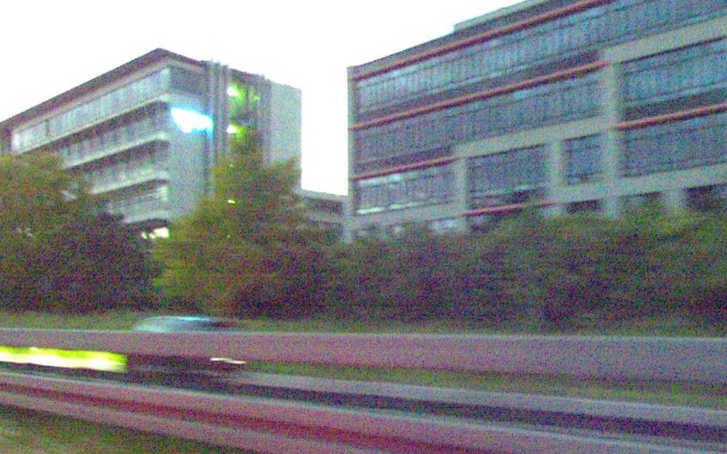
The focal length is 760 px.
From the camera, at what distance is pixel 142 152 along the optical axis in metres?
73.7

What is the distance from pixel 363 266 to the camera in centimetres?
3294

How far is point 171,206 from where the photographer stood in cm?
7056

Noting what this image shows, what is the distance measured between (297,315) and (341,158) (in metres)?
16.6

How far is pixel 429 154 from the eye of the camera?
47.9 metres

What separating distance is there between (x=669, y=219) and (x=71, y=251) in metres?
42.7

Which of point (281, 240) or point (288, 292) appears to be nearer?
point (281, 240)

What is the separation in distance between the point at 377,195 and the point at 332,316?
52.3ft

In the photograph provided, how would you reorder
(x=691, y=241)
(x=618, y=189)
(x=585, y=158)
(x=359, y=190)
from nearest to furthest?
(x=691, y=241), (x=618, y=189), (x=585, y=158), (x=359, y=190)

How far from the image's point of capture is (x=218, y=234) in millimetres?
37714

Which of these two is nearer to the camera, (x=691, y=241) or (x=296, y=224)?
(x=691, y=241)

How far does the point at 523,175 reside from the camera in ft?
140

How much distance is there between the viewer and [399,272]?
1430 inches

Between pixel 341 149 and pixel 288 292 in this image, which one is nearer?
pixel 288 292

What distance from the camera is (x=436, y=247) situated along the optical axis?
1473 inches

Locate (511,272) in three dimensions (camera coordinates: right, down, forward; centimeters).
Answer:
(625, 183, 3138)

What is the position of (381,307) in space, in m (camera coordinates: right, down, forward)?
(0.89, 3.70, 35.76)

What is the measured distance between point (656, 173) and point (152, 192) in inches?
1876

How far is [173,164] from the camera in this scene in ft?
234

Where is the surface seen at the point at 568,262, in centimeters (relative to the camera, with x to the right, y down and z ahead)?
(823, 134, 2955)

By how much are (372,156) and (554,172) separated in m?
14.9

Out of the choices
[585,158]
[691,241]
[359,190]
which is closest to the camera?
[691,241]

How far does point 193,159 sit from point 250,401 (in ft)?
203
